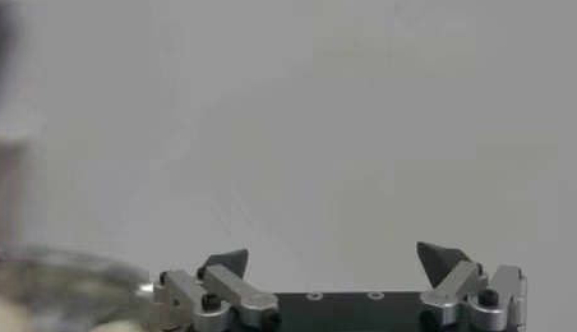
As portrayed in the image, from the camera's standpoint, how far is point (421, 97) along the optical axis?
524mm

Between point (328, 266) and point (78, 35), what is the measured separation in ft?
2.320

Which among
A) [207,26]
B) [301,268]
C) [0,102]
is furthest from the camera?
[0,102]

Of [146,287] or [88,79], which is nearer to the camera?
[146,287]

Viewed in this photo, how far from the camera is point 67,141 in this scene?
2.805 feet

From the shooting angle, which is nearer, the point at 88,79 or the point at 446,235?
the point at 446,235

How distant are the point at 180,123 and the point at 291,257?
302 mm

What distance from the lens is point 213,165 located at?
0.684m

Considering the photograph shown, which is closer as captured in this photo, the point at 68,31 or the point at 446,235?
the point at 446,235

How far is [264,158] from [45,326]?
0.338 meters

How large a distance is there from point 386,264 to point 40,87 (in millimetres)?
808

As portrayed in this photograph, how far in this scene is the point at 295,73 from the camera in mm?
626

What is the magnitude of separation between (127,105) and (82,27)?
23.4 centimetres

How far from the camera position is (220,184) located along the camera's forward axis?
2.211 feet

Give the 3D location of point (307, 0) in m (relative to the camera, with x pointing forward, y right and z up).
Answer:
(0.627, 0.029, 0.248)

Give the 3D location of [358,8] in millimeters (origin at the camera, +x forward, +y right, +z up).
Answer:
(581, 98, 221)

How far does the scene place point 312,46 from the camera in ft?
2.014

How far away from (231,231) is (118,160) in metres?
0.280

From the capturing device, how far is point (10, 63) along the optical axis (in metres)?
0.982

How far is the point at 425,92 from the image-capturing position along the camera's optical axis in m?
0.522

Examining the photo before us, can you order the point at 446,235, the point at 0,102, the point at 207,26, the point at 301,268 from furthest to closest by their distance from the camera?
1. the point at 0,102
2. the point at 207,26
3. the point at 301,268
4. the point at 446,235

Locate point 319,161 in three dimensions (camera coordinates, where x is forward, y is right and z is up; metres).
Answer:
(0.596, 0.045, 0.006)

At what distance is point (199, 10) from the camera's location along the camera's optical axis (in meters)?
0.739
